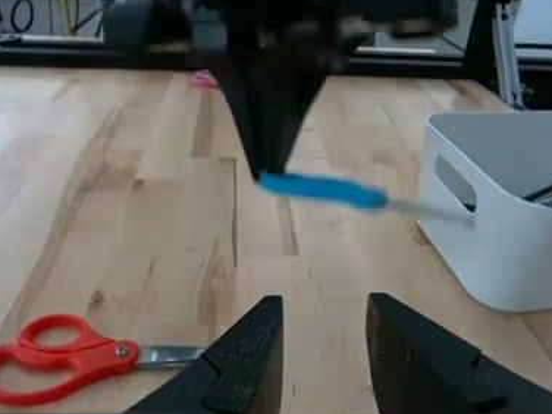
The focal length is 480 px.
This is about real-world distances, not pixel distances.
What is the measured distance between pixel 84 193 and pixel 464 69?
0.559m

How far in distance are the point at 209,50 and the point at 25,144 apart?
30.3 centimetres

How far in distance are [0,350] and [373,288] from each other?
21.4 centimetres

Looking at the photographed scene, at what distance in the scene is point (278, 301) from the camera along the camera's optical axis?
102mm

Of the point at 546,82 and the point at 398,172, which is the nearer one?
the point at 398,172

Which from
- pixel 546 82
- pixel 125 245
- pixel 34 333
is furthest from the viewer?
pixel 546 82

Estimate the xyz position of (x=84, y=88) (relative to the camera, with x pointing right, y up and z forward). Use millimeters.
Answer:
(-245, 150, 617)

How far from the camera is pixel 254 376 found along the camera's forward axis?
0.066 meters

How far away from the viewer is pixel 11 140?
0.473 metres

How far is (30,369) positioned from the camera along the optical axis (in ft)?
0.777

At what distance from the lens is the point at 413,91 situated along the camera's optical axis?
25.45 inches

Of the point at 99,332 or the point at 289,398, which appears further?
the point at 99,332

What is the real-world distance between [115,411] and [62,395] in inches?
1.09

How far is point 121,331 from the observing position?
0.855 ft

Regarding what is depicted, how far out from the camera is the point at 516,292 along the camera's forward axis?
0.276 meters

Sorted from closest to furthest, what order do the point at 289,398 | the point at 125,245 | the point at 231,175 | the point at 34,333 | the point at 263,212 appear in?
the point at 289,398
the point at 34,333
the point at 125,245
the point at 263,212
the point at 231,175

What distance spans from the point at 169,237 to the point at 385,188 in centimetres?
19.3

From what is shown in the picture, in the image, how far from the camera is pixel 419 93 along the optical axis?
0.641 meters

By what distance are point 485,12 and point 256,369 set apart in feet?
2.270

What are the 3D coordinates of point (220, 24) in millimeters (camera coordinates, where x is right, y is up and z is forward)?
(-27, 91, 242)

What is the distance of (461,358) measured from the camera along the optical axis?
2.80 inches

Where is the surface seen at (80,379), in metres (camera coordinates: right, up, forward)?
(-0.095, -0.084, 0.227)

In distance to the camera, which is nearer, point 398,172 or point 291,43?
point 291,43
